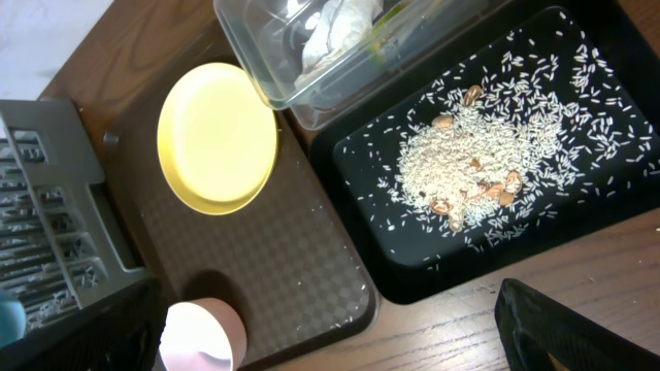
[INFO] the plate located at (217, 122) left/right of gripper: left
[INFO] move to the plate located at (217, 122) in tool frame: 14.2 centimetres to the left, 3.4 centimetres down and 34.7 centimetres forward
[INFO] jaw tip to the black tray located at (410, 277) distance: 27.3 centimetres
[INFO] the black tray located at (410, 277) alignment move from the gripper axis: 8.5 centimetres to the right and 16.1 centimetres down
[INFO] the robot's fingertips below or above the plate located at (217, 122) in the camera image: below
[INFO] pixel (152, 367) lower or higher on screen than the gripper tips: lower
